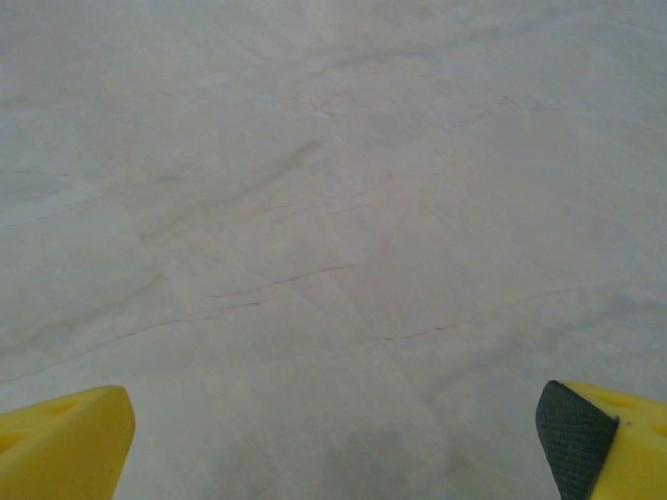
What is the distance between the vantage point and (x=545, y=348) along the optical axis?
0.148 m

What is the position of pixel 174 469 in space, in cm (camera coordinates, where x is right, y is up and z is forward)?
(-5.3, -7.5, 13.9)

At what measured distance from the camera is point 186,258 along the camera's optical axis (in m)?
0.177

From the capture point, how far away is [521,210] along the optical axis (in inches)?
6.90

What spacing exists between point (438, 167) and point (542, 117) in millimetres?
61

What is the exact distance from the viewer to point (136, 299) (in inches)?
6.68

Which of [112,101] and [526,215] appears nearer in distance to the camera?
[526,215]

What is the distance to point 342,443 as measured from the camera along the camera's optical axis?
0.139 meters

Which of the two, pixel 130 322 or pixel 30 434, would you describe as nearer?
pixel 30 434

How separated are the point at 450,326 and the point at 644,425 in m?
0.087

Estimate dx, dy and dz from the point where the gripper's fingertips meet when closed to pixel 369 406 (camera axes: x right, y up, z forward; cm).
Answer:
(1.3, -2.0, 5.1)

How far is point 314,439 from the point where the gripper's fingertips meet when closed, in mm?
56

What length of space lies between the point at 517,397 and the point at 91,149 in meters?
0.227

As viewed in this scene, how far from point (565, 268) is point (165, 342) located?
0.161 m

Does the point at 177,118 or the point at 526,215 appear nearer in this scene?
the point at 526,215

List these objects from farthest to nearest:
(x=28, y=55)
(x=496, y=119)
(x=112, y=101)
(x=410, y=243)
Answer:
(x=28, y=55)
(x=112, y=101)
(x=496, y=119)
(x=410, y=243)

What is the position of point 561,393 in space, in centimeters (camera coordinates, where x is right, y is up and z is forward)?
(4.8, -2.9, 8.4)

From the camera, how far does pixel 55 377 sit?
15.7 centimetres

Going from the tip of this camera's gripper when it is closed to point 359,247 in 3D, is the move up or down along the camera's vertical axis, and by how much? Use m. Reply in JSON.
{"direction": "up", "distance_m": 0.037}

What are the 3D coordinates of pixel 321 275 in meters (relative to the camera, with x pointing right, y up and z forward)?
(-0.003, -0.010, 0.168)

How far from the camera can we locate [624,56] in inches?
8.38

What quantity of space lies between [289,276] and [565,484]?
0.374 ft

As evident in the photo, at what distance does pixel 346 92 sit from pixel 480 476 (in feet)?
0.600

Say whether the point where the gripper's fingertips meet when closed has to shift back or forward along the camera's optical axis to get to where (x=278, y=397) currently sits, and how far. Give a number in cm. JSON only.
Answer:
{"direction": "forward", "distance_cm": 5.5}

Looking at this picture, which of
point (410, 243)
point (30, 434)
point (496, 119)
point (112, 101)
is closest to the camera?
point (30, 434)

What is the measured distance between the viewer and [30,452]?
64 millimetres

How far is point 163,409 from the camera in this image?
14.9 cm
